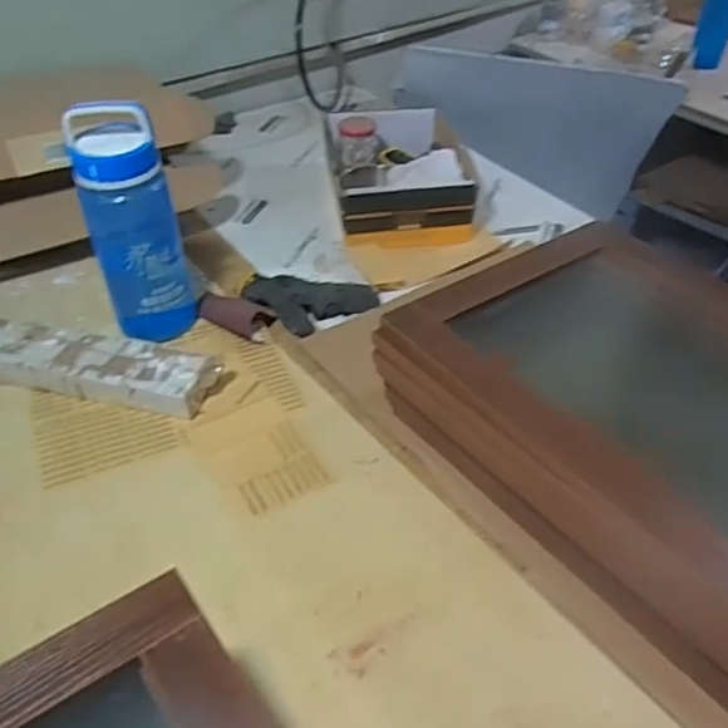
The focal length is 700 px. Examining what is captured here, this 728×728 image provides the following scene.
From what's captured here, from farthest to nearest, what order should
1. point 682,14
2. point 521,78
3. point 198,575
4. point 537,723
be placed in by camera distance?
point 682,14
point 521,78
point 198,575
point 537,723

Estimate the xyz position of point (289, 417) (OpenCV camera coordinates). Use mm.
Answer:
(-86, 61, 811)

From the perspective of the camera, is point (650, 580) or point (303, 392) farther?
point (303, 392)

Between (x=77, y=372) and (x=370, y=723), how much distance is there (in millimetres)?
509

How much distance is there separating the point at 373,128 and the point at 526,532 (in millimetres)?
754

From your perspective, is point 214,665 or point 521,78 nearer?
point 214,665

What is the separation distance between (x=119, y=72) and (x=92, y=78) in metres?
0.044

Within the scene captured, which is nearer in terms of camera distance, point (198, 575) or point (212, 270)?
point (198, 575)

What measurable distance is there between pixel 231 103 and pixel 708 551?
1.240 meters

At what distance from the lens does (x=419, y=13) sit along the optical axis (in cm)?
161.0

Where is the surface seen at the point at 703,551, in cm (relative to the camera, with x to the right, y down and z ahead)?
(28.5, 15.8, 59.2)

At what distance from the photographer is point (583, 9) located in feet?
6.029

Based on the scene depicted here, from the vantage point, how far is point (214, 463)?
75.5 centimetres

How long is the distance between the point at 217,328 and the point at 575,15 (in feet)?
4.793

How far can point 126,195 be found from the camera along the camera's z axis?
2.610 feet

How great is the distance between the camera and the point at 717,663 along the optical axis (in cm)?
57.7

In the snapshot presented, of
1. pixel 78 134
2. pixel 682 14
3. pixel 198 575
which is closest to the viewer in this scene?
pixel 198 575

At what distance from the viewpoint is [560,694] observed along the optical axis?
56.8 cm

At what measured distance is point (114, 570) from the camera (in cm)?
68.3

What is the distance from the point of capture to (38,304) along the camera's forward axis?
37.99 inches

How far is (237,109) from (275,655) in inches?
45.98

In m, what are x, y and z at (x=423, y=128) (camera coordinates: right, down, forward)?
(0.108, -0.425, 1.271)

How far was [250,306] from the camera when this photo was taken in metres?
0.959
